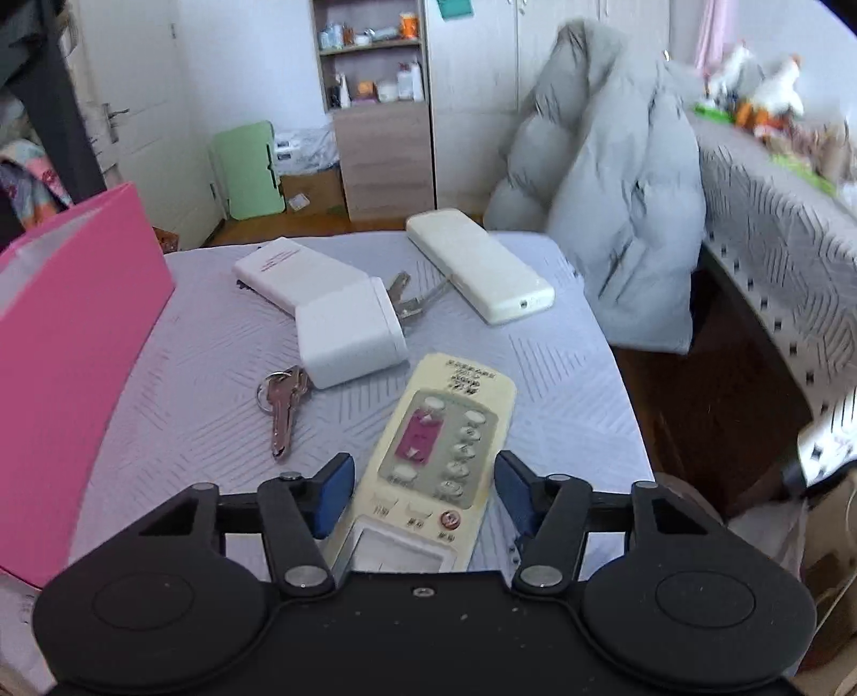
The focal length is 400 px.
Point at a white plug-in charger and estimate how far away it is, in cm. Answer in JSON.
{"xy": [349, 330], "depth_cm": 20.3}
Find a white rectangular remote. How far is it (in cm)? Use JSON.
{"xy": [492, 279], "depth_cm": 25.3}
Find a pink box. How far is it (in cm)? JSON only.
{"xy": [87, 284], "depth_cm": 18.5}
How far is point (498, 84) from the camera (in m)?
1.381
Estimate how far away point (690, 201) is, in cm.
52.7
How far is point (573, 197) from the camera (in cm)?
54.8
